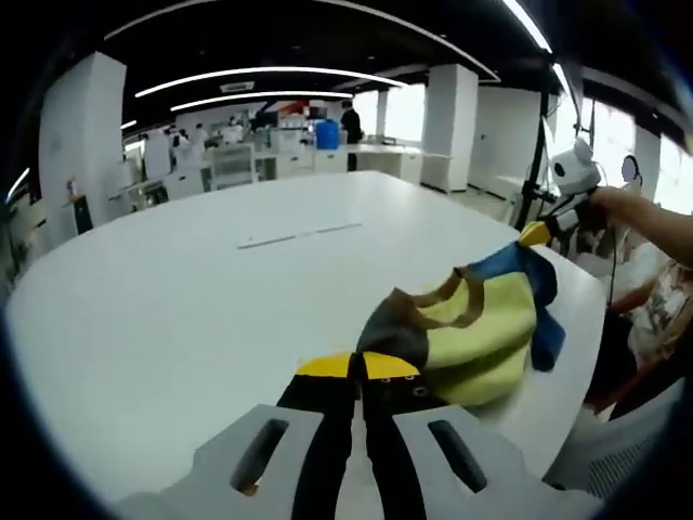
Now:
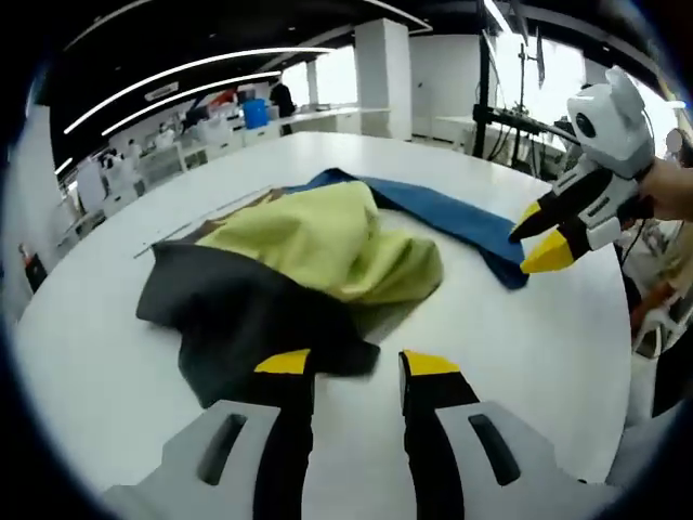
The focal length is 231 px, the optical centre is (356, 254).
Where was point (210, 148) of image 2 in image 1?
[281, 159]
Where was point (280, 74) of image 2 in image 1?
[352, 97]
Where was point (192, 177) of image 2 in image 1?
[279, 188]
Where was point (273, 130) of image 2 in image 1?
[341, 156]
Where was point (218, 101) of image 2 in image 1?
[288, 109]
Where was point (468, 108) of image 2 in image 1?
[522, 172]
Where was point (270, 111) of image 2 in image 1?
[340, 135]
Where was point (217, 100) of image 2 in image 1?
[287, 108]
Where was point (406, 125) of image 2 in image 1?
[463, 175]
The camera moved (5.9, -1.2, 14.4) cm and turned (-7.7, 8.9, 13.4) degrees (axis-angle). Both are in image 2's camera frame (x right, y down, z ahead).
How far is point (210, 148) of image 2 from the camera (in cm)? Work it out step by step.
In image 1: (281, 159)
Lens distortion: too large to triangulate
Depth by eye ≈ 167.2 cm
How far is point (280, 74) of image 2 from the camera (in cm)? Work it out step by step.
In image 1: (352, 97)
Lens distortion: too large to triangulate
Depth by eye ≈ 513.0 cm
